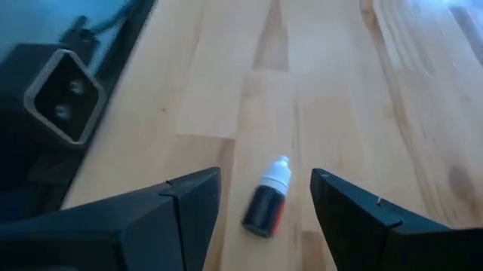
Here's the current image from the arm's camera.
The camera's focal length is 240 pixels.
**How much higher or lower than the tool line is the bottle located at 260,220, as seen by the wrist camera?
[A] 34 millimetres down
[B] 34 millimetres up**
A

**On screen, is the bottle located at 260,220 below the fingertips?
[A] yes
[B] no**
A

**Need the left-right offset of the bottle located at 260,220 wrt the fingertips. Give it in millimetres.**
3 millimetres to the left

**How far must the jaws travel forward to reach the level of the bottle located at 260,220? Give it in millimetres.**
12 millimetres

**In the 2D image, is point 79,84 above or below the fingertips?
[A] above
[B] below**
A

